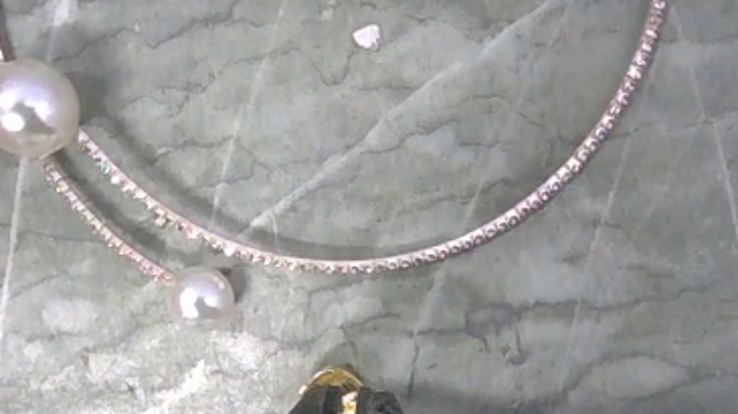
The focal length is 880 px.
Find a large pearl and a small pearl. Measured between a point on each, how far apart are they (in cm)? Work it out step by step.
Large pearl: pixel (31, 110), depth ≈ 13.7 cm
Small pearl: pixel (199, 297), depth ≈ 15.0 cm
Difference across the image ≈ 3.8 cm
Depth difference = 15.0 - 13.7 = 1.3 cm
Distance = √(difference across the image² + depth difference²) = √(3.8² + 1.3²) = 4.0 cm
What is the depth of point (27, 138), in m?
0.139
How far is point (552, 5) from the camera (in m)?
0.139
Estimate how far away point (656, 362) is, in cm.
15.6
